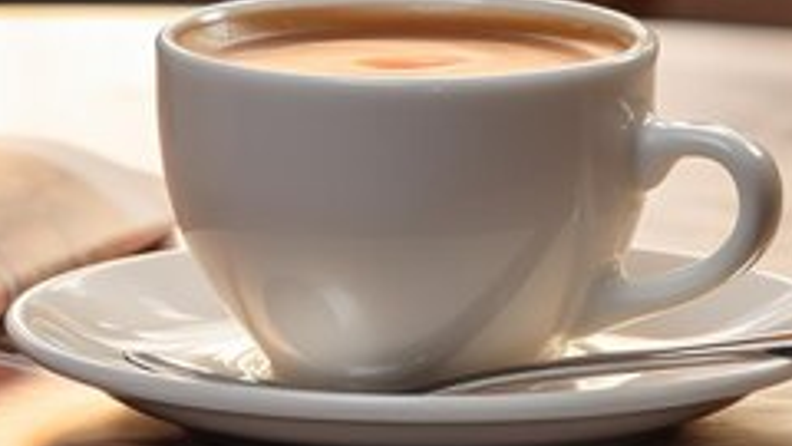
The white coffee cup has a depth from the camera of 87 centimetres.
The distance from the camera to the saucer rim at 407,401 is 85 centimetres.
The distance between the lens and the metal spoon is 88 centimetres.
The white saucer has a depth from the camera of 85 centimetres.
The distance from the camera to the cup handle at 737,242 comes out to 89 centimetres.
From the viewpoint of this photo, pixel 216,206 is 89 centimetres away.
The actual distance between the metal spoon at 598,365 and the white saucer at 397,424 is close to 5 centimetres.
